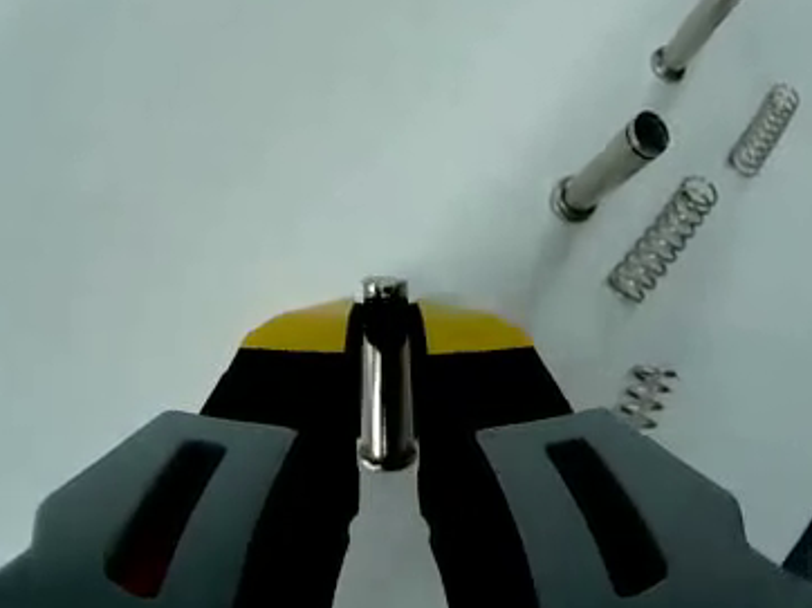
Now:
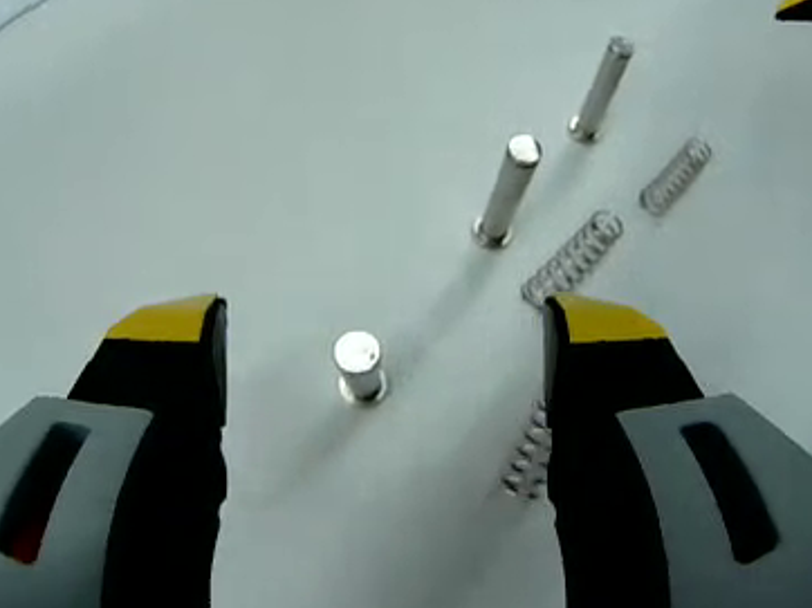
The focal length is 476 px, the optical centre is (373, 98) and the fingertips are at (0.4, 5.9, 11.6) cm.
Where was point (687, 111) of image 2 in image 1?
[769, 48]
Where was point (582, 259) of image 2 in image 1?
[675, 236]
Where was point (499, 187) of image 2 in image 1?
[602, 158]
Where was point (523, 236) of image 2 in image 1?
[609, 207]
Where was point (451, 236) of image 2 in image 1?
[529, 205]
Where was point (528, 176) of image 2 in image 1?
[644, 160]
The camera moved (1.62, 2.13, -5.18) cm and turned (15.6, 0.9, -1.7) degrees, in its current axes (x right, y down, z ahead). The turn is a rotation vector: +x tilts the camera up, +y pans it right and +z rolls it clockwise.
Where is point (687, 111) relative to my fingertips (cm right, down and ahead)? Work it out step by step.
Match in image 1: (769, 48)
Lens distortion: too large to triangulate
Depth by eye ≈ 23.5 cm
Right of the camera ≈ 18.4 cm
Down from the camera ≈ 0.7 cm
From the fingertips = (right, down, depth) - fingertips = (18.4, 0.7, 23.5) - (0.4, 5.9, 11.6) = (18.0, -5.2, 11.9) cm
Between the fingers? no
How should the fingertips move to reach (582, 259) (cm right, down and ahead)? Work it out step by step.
Match in image 1: (675, 236)
Lens distortion: noticeable, but triangulation still works here
With the camera's turn undone = (675, 236) rotated by (-15.6, -0.9, 1.7) degrees = (697, 401)
Shift in y = 401 - 259 = 142 px
Pixels from centre = 401 - 98 = 303 px
Depth = (focal length × move down - pixels from centre × move ahead) / shift = (476 × 2.13 - 303 × (-5.18)) / 142 = (1013.88 - (-1569.54)) / 142 = 2583.42 / 142 = 18.2 cm
Right of the camera ≈ 9.0 cm
Down from the camera ≈ 6.9 cm
From the fingertips = (right, down, depth) - fingertips = (9.0, 6.9, 18.2) - (0.4, 5.9, 11.6) = (8.6, 1.0, 6.6) cm
Between the fingers? no
